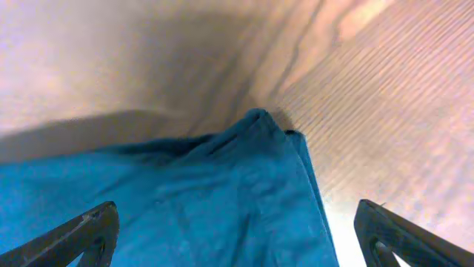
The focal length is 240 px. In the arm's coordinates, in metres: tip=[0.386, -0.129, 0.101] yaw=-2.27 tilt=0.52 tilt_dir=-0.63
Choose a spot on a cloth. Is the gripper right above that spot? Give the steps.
Cloth: pixel (221, 193)
Spot straight below the gripper: (240, 186)
Error right in the image ≈ -0.017 m
Error up in the image ≈ -0.006 m
Image right, in the arm's axes = (cos(yaw), sin(yaw)) = (cos(-2.27), sin(-2.27)) = (-0.644, -0.765)
Image up, in the arm's axes = (-sin(yaw), cos(yaw)) = (0.765, -0.644)
Move = error right × image right + error up × image up = -0.017 × (-0.644, -0.765) + (-0.006) × (0.765, -0.644) = (0.006, 0.017) m
New position = tip + move = (0.386, -0.129) + (0.006, 0.017) = (0.392, -0.112) m
Length of the move = √(0.006² + 0.017²) = 0.018 m
Lined up (within 0.02 m)? 0.018 < 0.02, so yes
